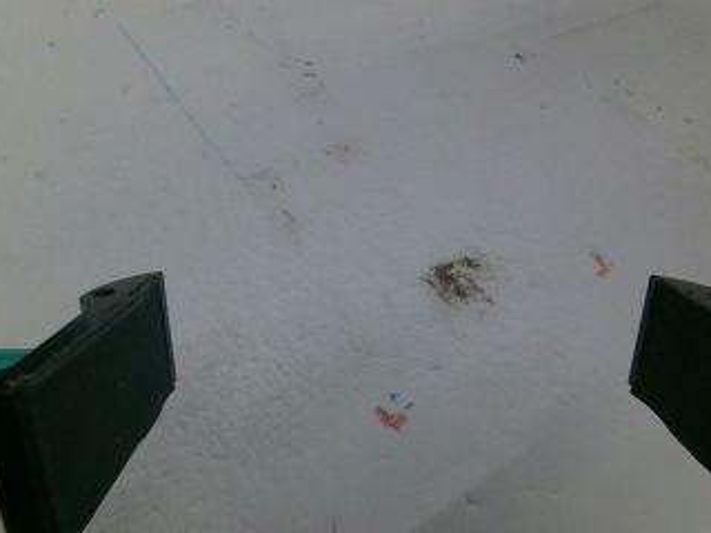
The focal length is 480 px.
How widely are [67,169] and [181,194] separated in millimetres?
45

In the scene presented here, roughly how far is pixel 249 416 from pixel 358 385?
0.032 m

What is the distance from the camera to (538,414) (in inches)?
5.53

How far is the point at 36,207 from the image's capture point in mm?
168

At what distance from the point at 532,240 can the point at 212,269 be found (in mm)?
116

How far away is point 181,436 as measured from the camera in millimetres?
127

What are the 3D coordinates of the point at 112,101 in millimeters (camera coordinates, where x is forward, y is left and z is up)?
(206, 105, 71)

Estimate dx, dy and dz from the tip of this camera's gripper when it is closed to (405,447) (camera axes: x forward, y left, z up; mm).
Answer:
(18, -4, -42)

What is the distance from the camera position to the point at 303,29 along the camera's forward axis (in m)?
0.256

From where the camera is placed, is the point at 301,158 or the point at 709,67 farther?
the point at 709,67

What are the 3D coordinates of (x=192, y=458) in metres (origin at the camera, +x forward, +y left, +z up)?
(0.124, 0.042, -0.050)

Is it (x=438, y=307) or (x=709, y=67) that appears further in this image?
(x=709, y=67)

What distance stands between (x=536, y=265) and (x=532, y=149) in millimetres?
66

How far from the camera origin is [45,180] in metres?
0.176

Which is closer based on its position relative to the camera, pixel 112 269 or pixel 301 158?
pixel 112 269

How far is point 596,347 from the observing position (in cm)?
15.6

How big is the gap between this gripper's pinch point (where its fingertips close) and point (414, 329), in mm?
43

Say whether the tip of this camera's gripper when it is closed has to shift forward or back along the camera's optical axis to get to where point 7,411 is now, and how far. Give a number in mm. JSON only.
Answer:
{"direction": "back", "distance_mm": 60}

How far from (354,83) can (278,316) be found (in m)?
0.132

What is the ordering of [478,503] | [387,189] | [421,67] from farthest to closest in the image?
[421,67], [387,189], [478,503]

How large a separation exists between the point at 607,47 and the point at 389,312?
230 mm

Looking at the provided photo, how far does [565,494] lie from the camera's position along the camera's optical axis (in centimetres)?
12.8

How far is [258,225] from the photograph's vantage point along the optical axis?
0.173 m

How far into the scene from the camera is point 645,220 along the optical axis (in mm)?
193

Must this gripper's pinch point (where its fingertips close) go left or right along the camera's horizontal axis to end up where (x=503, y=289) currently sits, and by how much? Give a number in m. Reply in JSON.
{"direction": "right", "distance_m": 0.042}

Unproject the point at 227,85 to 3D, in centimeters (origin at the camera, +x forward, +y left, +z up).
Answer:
(22.0, 5.9, 8.3)

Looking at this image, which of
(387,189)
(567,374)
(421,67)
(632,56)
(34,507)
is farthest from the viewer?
(632,56)
